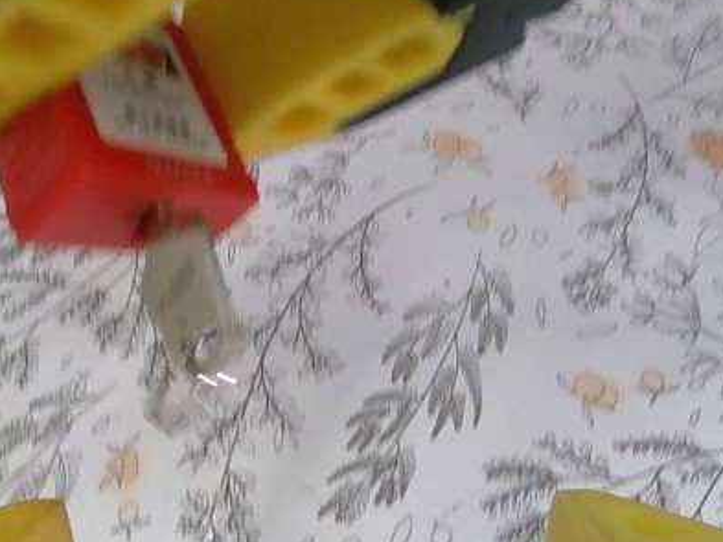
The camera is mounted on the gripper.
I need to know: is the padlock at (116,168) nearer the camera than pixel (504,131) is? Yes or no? Yes.
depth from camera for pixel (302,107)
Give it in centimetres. 12.8 cm.
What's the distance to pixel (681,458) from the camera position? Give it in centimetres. 22.1 cm.
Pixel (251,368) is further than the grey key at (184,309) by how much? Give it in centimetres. 12.9 cm.
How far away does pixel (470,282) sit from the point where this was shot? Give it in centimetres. 25.7 cm.
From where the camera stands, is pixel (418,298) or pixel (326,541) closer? Pixel (326,541).
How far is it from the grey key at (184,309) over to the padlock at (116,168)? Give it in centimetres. 2.3 cm.
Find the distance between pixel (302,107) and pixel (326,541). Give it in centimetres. 12.9 cm.
